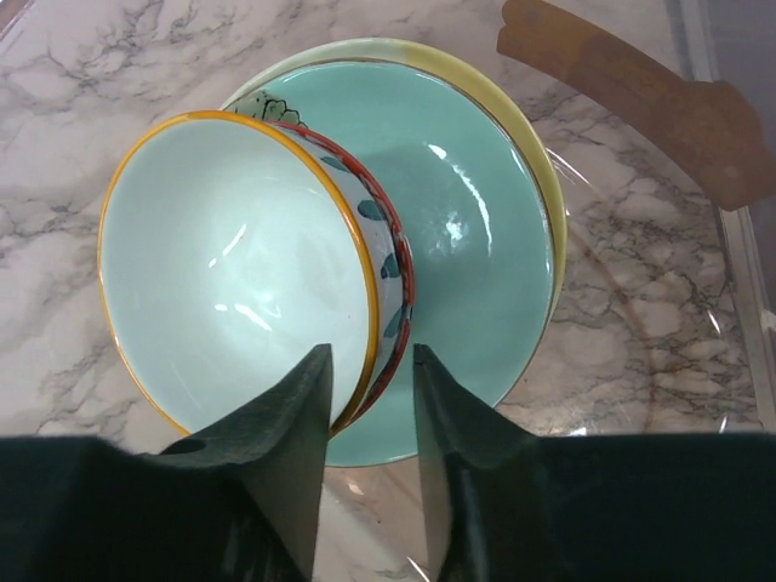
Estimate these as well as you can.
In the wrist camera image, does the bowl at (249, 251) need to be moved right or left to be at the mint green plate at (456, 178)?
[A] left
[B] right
[B]
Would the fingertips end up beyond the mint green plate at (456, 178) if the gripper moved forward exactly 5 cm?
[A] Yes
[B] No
[B]
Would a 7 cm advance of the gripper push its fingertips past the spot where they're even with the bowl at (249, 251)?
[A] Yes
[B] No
[A]
